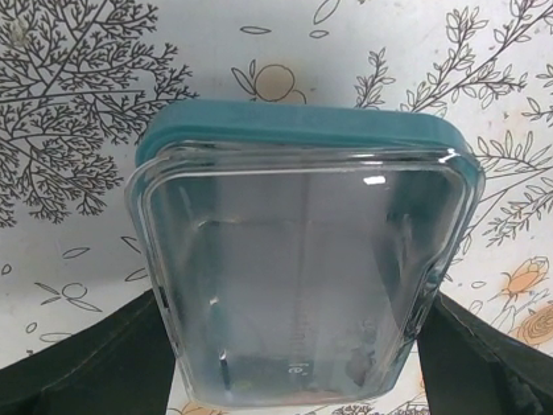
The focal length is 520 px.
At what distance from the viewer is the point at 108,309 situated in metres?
0.16

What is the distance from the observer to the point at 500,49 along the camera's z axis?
0.458ft

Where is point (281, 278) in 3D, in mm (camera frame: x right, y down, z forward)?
(1, 16, 115)

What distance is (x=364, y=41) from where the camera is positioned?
0.13m

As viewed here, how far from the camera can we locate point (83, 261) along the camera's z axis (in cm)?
15.2

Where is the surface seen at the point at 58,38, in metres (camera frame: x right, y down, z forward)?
(-0.047, -0.037, 0.117)

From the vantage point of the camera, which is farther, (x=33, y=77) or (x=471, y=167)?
(x=33, y=77)

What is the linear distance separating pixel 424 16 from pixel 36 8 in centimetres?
8.9

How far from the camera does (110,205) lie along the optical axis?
0.14 m

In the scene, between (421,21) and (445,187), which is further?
(421,21)

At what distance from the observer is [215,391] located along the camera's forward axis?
144mm

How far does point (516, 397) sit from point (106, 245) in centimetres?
11.5

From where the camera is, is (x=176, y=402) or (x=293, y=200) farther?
(x=176, y=402)

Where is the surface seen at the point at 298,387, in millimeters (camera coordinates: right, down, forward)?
(7, 52, 146)

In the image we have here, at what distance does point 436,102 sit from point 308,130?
0.228 ft

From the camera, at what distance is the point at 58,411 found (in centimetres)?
7.2

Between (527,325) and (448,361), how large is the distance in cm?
13.4

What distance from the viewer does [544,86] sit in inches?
5.88

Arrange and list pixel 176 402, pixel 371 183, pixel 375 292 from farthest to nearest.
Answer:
pixel 176 402 → pixel 375 292 → pixel 371 183

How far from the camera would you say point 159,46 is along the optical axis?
12.2cm

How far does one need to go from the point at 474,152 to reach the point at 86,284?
4.92 inches

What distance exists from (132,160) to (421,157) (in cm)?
7.7

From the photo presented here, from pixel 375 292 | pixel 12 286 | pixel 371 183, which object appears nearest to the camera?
pixel 371 183
